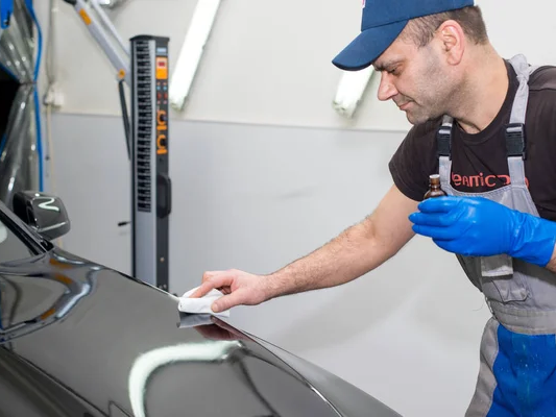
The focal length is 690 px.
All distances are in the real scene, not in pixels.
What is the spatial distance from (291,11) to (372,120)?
0.69m

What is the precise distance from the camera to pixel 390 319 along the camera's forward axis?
10.1 feet

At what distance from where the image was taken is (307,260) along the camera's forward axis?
1.88m

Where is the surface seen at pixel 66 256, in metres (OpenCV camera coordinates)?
(-0.58, 0.13, 1.89)

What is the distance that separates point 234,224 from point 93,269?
76.1 inches

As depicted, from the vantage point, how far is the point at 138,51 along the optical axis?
3325 mm

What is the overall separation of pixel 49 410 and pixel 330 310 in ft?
7.36

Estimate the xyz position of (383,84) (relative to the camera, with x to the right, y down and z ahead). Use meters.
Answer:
(0.24, -0.28, 1.57)

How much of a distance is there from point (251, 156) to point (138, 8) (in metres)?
1.29

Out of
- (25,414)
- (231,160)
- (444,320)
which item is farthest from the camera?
(231,160)

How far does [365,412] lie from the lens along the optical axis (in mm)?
1445

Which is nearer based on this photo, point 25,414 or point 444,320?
point 25,414

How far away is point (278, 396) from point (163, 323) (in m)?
0.34

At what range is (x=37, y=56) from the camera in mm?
4976

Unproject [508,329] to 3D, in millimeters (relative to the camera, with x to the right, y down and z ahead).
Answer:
(533, 281, 1611)

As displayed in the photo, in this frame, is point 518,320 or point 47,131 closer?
point 518,320

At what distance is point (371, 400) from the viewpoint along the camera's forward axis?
5.02 feet

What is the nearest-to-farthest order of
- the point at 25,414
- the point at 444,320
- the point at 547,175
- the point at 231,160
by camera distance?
the point at 25,414
the point at 547,175
the point at 444,320
the point at 231,160

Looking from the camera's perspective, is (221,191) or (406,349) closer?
(406,349)

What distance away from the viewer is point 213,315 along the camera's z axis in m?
1.69

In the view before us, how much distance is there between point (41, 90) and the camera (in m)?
5.03

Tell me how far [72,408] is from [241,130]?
2.55 metres

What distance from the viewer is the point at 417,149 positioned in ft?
5.70
